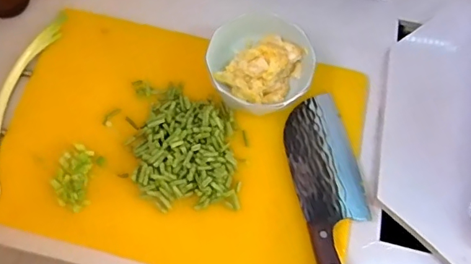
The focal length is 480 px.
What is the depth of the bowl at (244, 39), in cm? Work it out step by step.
Opposite edges: (206, 64), (316, 64)
Physical size ≈ 15.3 cm
Size in pixels = 316 - 206 = 110 px
Distance = focal length × physical size / size in pixels = 480 × 15.3 / 110 = 66.8 cm
